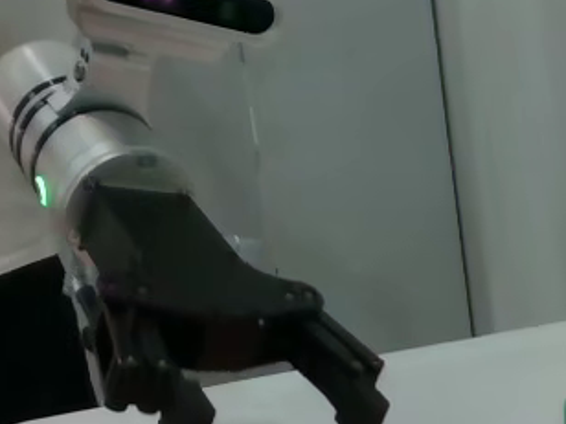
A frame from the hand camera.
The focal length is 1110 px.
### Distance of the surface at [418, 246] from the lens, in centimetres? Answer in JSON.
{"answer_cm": 204.0}

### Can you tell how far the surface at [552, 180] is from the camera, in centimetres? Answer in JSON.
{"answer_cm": 152.1}

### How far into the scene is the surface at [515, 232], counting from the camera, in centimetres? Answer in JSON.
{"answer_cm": 170.6}

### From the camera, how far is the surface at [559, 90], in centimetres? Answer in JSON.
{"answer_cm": 145.6}

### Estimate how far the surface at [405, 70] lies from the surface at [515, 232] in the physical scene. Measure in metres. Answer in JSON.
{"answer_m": 0.433}

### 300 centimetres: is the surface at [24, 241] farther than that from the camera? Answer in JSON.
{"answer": false}

